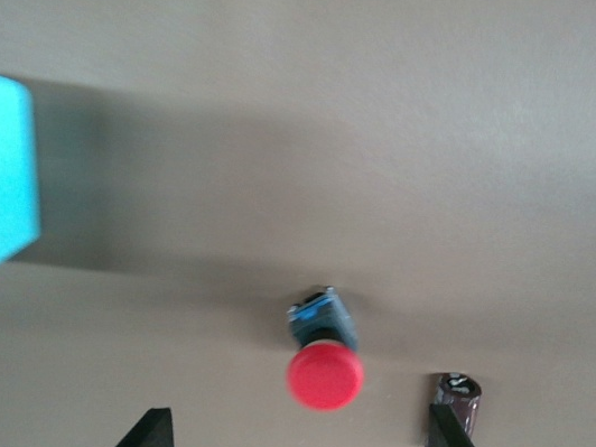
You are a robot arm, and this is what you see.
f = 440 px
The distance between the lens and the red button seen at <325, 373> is 9 in.
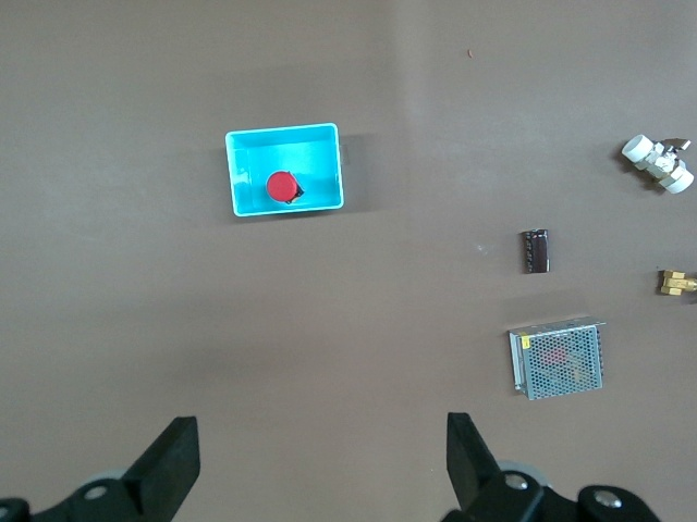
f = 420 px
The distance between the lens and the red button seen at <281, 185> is 21 in.
